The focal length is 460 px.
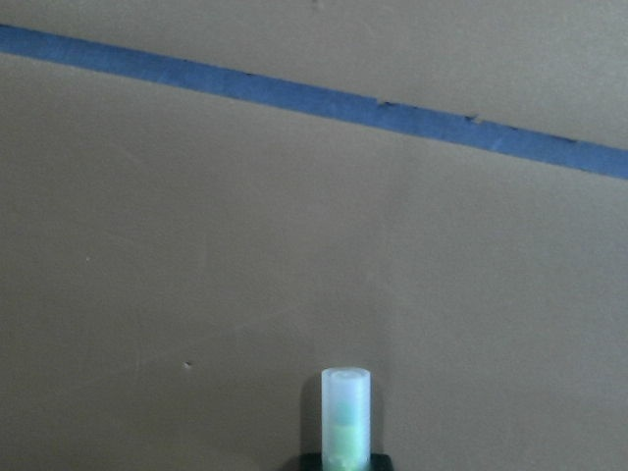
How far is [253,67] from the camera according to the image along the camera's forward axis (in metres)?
0.158

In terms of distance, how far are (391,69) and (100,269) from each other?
0.397ft

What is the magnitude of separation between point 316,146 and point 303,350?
7.0 cm

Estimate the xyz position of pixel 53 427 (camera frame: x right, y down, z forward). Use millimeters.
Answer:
(-89, 64, 155)

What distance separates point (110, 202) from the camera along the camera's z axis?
0.157 metres

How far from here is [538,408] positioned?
0.501ft

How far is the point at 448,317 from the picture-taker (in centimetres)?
15.4

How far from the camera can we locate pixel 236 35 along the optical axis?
158 mm

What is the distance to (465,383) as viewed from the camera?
15.3 cm

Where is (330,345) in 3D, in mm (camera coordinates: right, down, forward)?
(5, 36, 154)

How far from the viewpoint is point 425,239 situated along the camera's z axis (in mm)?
155

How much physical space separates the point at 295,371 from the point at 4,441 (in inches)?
4.04

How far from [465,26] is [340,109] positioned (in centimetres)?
5.2

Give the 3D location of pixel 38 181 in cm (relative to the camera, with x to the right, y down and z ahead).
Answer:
(-9.5, -2.0, 15.7)

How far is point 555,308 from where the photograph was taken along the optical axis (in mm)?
154

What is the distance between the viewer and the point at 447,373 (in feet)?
0.504

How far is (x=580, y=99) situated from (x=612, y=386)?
9.8 centimetres

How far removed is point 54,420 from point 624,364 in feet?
0.636
